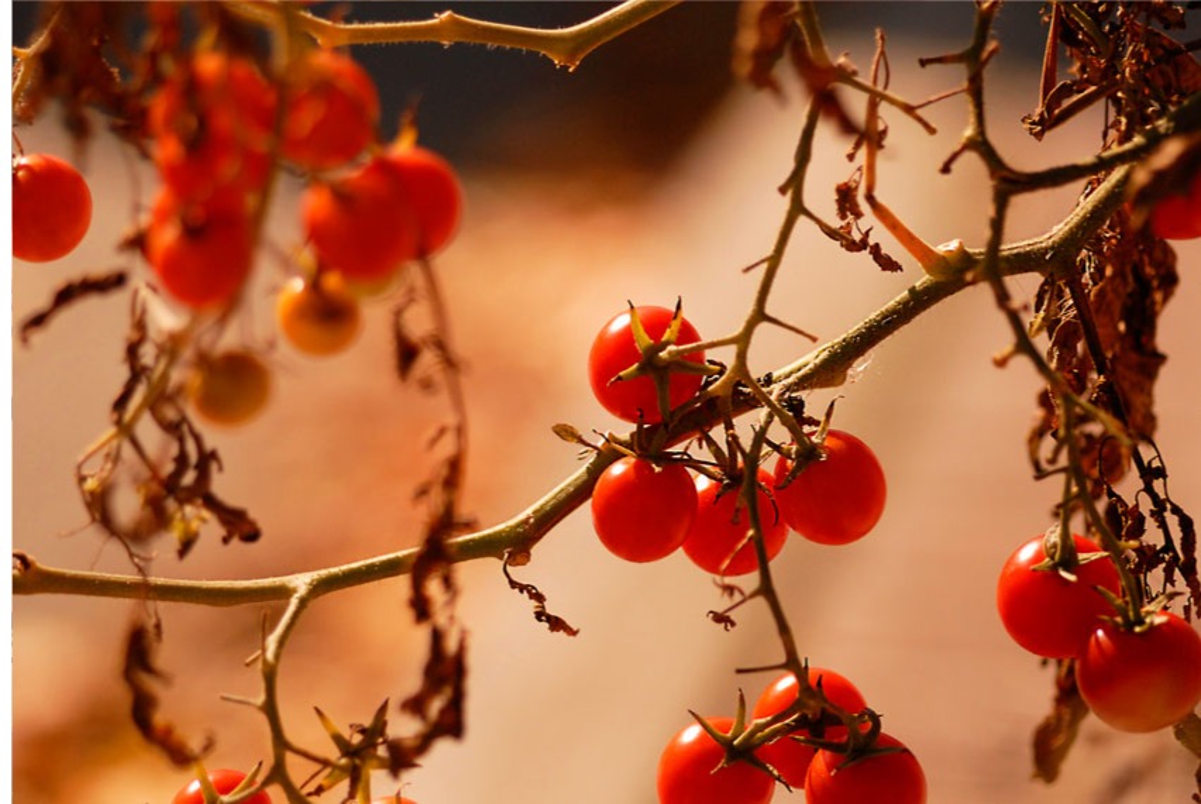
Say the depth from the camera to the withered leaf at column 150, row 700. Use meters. 0.443
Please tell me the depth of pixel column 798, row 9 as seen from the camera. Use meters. 0.422
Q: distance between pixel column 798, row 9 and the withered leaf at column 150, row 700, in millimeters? 212
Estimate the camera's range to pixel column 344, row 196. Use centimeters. 37.4
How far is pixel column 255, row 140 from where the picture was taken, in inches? 14.6
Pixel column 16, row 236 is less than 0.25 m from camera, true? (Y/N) N
